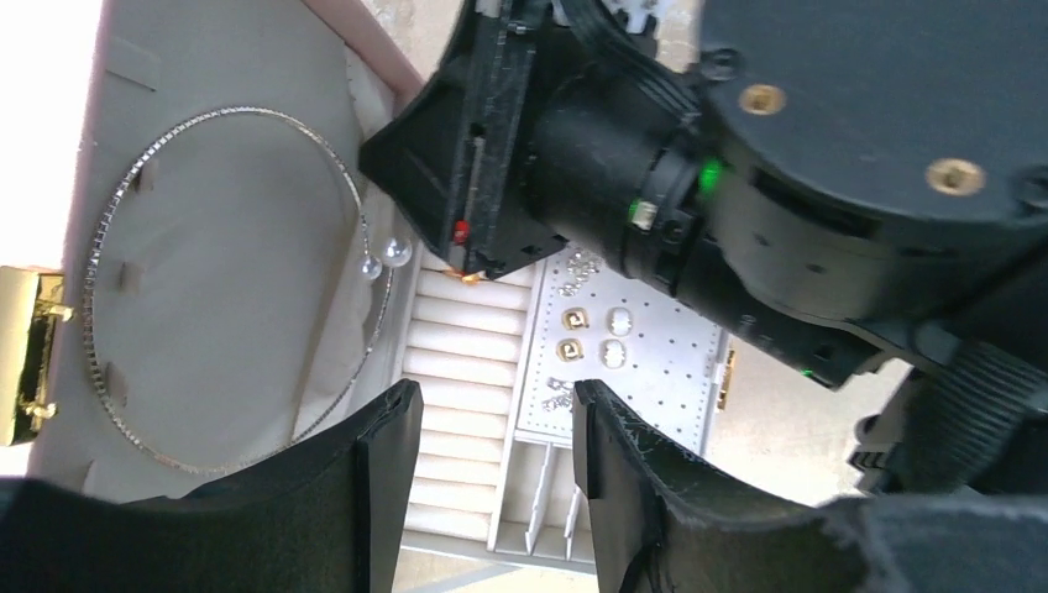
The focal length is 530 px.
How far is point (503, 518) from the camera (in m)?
0.28
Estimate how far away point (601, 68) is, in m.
0.15
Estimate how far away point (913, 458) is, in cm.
10.5
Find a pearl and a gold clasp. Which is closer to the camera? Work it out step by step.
Pearl: pixel (398, 247), depth: about 26.3 cm
Gold clasp: pixel (33, 311), depth: about 9.4 cm
Compare the depths: 9.4 < 26.3
Closer: gold clasp
